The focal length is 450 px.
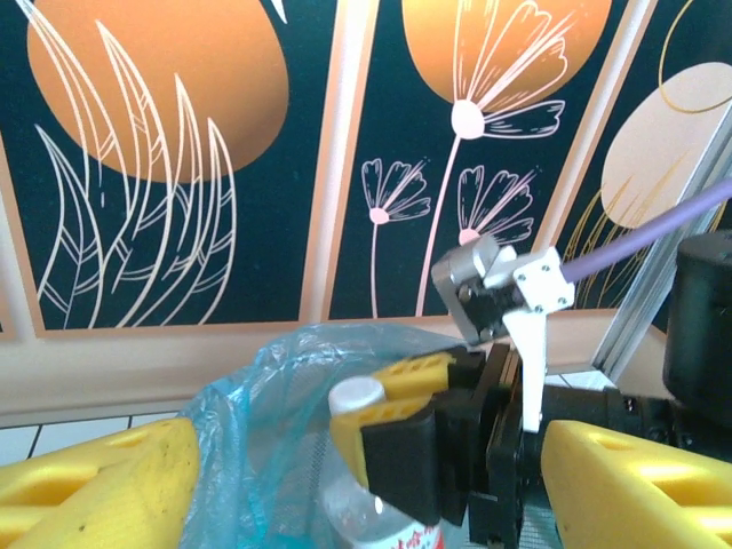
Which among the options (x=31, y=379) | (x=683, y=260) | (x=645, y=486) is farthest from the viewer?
(x=31, y=379)

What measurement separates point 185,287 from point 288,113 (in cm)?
24.7

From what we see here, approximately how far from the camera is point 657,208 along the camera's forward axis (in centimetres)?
73.2

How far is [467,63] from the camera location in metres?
0.517

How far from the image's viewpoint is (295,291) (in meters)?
0.612

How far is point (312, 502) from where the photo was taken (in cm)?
39.3

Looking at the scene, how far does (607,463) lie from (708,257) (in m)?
0.121

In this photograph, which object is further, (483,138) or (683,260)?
(483,138)

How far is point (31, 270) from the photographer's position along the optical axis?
0.496 metres

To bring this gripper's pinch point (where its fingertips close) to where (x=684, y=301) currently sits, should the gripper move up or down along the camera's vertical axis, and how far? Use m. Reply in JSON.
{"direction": "up", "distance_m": 0.025}

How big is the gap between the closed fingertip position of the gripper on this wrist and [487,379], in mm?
130

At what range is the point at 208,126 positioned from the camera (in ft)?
1.550

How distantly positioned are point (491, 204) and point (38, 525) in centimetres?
62.9

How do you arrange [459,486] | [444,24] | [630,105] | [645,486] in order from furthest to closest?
[630,105] > [444,24] > [459,486] > [645,486]

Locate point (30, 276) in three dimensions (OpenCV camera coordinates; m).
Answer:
(-0.372, -0.001, 0.499)

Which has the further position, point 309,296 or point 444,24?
point 309,296

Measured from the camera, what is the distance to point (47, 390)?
578mm

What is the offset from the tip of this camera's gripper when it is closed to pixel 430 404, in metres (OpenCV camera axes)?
(0.029, 0.024, 0.112)

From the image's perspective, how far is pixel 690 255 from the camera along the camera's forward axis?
0.160m

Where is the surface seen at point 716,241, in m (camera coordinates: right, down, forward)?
(0.133, -0.013, 0.169)

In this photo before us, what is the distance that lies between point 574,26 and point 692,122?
276mm

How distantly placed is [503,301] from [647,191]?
2.202ft

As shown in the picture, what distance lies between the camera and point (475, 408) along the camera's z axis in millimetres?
191

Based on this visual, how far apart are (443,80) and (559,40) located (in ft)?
0.503

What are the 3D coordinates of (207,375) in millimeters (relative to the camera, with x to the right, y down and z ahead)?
(-222, 140, 642)

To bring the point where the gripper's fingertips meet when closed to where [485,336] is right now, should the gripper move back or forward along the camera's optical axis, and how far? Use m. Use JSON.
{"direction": "forward", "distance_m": 0.095}

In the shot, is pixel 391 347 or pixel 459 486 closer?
pixel 459 486
